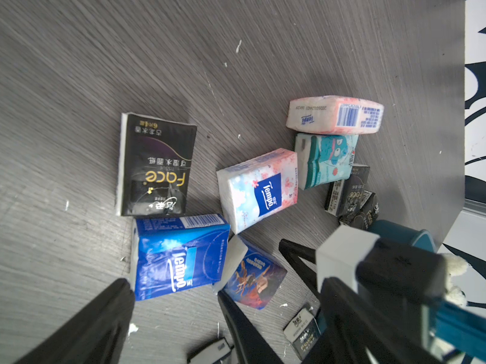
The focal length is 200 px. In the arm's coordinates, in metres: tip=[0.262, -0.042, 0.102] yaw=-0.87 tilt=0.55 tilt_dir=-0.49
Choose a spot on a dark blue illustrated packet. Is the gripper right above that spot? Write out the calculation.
Dark blue illustrated packet: pixel (254, 277)
Going straight down, the gripper lands at: (175, 223)
Offset right in the picture ≈ 0.068 m
Offset up in the picture ≈ -0.067 m
Picture right, in the arm's axes = (cos(yaw), sin(yaw)) = (cos(-0.87), sin(-0.87)) = (0.645, -0.764)
Picture up, in the arm's axes = (-sin(yaw), cos(yaw)) = (0.764, 0.645)
Move = offset right × picture right + offset up × picture up = 0.068 × (0.645, -0.764) + (-0.067) × (0.764, 0.645) = (-0.007, -0.095) m
New position = tip + move = (0.262, -0.042) + (-0.007, -0.095) = (0.255, -0.137) m
Distance to move = √((-0.007)² + (-0.095)²) = 0.095 m
Lined up (within 0.02 m)? 0.095 ≥ 0.02, so no
